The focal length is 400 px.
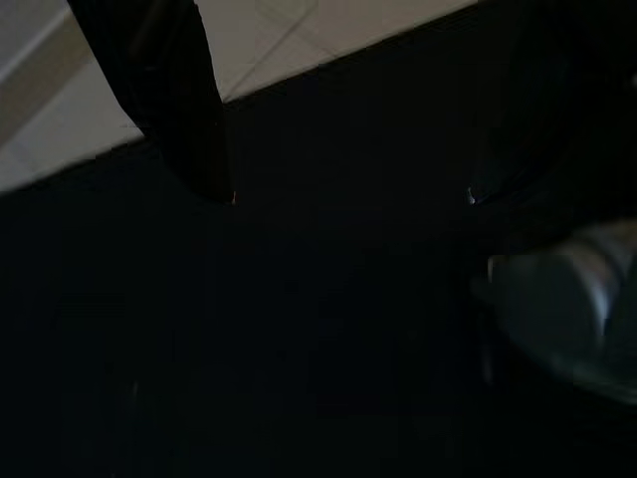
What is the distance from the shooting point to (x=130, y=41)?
6.1 centimetres

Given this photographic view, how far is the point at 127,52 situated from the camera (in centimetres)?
6.2

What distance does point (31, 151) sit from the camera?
853mm

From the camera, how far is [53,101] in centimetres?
88.7
